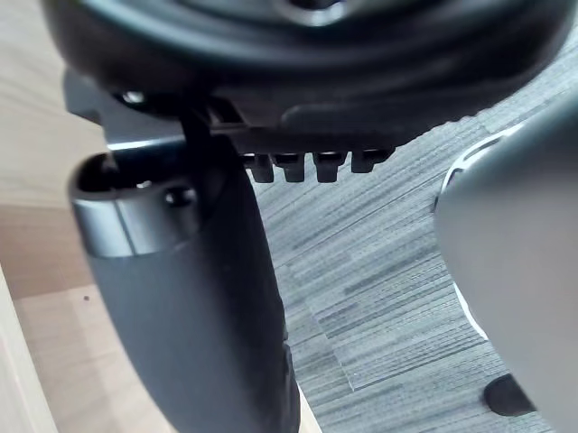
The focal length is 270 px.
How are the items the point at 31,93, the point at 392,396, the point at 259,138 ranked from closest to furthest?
the point at 259,138 → the point at 31,93 → the point at 392,396

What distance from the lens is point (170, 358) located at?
0.200ft

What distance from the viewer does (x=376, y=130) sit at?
6.9cm

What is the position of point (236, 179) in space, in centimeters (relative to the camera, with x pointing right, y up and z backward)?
(-1.4, 0.9, -6.4)

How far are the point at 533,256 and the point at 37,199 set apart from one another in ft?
1.55

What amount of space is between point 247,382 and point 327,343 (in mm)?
605

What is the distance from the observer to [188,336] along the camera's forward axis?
59 millimetres

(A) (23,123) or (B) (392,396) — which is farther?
(B) (392,396)

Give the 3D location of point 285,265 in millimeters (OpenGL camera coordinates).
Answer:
(-21, -110, -653)

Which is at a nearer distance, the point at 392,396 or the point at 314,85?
the point at 314,85

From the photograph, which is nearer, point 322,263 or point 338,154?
point 338,154

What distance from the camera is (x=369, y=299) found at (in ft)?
1.93

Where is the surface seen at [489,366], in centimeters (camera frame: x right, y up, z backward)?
(37.1, -27.9, -51.4)

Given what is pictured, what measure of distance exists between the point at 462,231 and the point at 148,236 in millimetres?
73

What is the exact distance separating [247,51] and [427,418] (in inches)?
28.34

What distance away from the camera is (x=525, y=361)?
0.275 feet

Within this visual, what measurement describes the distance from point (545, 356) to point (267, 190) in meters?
0.62

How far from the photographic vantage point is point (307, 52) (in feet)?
0.14

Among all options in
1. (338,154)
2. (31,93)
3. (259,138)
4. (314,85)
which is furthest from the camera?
(31,93)

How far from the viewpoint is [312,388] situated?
2.072ft

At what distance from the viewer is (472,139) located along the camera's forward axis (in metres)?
0.52

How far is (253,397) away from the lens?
7.2 cm

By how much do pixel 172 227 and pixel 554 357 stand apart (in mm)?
104
